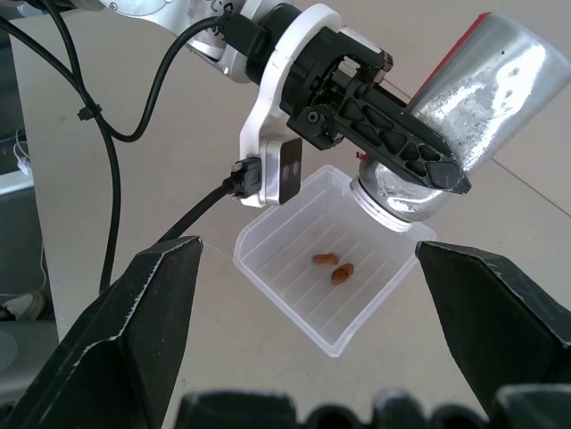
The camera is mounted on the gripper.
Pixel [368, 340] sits twenty-four centimetres from the camera.
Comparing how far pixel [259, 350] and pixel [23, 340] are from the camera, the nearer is pixel [259, 350].
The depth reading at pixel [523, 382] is six centimetres.
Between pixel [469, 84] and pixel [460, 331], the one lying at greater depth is pixel [469, 84].
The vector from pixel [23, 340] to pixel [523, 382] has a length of forty-six centimetres.
